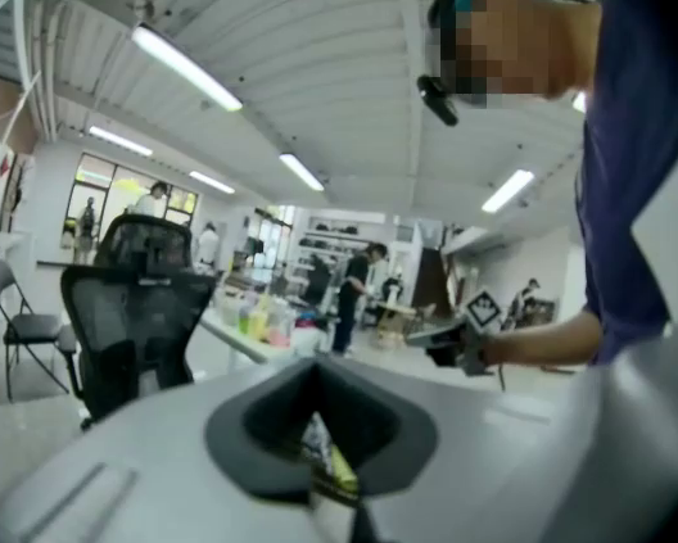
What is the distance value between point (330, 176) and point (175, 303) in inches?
143.90

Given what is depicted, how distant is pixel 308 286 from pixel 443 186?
3.110m

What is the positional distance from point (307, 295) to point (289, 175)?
2504 mm

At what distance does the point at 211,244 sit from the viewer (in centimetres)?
392.2

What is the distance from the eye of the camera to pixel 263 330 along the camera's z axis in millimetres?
729

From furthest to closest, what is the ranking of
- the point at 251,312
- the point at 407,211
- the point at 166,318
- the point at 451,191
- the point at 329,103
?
the point at 407,211 → the point at 451,191 → the point at 329,103 → the point at 251,312 → the point at 166,318

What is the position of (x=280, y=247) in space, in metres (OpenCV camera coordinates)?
(-1.724, -0.724, 5.511)

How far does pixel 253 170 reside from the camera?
3532 millimetres

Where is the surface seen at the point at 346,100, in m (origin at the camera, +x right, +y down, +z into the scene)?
(0.130, -1.816, 1.651)

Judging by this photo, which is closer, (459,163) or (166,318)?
(166,318)

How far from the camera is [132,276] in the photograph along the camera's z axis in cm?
35.1

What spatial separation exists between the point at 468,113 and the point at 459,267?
511.0 cm

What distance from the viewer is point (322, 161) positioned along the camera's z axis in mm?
3014

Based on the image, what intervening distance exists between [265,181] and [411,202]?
331.9cm

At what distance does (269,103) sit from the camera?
1.721m

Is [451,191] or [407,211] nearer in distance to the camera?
[451,191]

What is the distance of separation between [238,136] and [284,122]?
903 mm

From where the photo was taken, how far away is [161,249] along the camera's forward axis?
418 millimetres

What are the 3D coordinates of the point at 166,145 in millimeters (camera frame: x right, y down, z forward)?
(-2899, -2172, 2143)

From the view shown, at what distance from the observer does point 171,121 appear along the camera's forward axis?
1796 millimetres

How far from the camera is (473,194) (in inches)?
120.68

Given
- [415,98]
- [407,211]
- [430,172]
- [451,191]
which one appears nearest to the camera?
[415,98]

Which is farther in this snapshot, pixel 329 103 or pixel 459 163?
pixel 459 163
